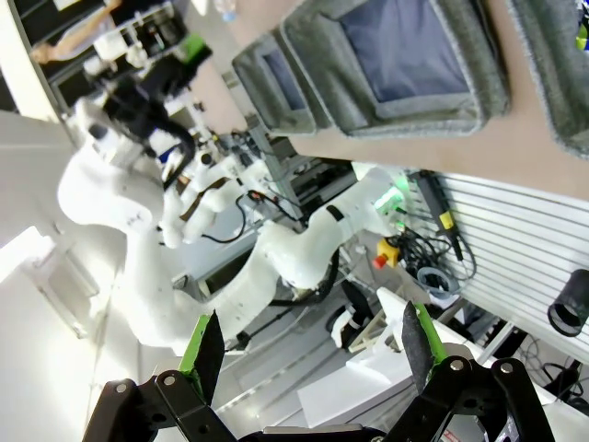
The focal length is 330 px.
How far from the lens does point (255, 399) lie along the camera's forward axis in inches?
150.09

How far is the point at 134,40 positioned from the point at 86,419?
494.8 centimetres

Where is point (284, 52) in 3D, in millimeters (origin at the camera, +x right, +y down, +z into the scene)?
(-15, -309, 533)

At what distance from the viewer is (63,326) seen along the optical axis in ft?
6.927

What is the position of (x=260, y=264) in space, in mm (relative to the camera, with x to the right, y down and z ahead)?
(-79, 87, 820)

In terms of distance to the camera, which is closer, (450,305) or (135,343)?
(450,305)

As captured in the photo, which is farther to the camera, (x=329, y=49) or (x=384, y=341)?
(x=384, y=341)

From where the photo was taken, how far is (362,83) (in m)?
0.505

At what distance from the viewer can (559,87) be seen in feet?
0.651

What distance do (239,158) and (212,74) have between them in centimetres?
60.0

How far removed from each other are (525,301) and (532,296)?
0.039m

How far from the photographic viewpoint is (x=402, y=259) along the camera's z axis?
3.479ft

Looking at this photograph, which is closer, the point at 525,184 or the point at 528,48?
the point at 528,48

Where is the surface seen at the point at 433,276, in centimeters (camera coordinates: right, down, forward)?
(42.7, 14.5, 96.5)

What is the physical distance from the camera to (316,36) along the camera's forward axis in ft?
1.575

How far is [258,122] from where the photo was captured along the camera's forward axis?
1763 mm

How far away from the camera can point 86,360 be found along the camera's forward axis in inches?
83.61

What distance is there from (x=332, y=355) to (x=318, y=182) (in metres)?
2.590

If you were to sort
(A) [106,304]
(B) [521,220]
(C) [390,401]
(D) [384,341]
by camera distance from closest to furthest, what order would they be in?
(B) [521,220] < (C) [390,401] < (D) [384,341] < (A) [106,304]

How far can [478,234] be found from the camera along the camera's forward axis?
0.696m

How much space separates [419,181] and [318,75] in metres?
0.374

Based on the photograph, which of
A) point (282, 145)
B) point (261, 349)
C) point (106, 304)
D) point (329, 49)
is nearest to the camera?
point (329, 49)

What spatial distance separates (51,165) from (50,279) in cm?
234.3
